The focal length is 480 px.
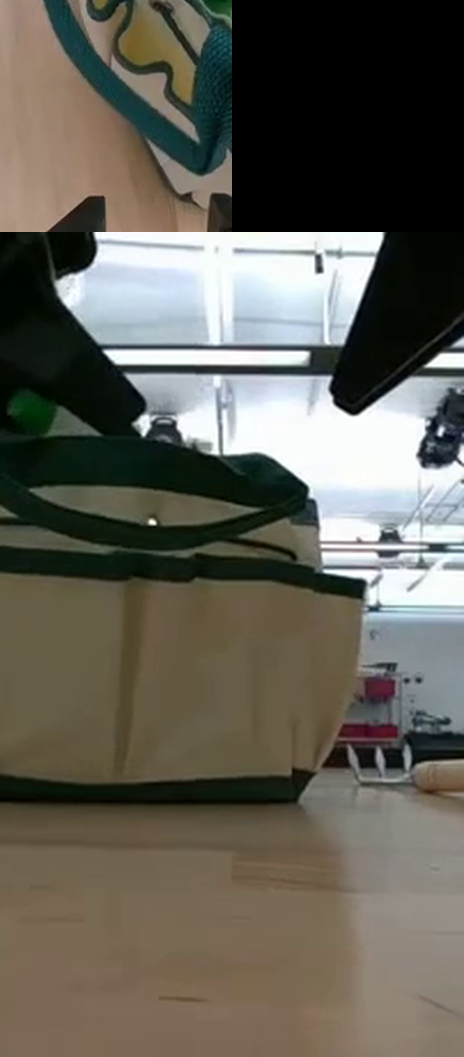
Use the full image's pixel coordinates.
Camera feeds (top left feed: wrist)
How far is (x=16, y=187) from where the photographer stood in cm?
24.9

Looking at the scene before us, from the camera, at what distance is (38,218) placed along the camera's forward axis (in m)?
0.247

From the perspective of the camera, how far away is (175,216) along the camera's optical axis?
272 mm

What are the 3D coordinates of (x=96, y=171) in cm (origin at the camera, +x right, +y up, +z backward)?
(-1.1, -3.1, -26.5)

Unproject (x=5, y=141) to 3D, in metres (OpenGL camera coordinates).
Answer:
(-0.059, -0.014, -0.254)

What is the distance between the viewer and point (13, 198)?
24.6 centimetres

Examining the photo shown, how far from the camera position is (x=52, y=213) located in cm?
25.0

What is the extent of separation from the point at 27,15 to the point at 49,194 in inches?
4.12

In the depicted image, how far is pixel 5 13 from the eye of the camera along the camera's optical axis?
27.5 centimetres

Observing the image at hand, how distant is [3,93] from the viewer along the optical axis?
0.261 meters

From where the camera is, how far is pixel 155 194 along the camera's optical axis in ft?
0.892

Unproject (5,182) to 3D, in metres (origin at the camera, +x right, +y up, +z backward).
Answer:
(-0.058, -0.035, -0.247)

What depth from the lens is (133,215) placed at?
0.264 meters
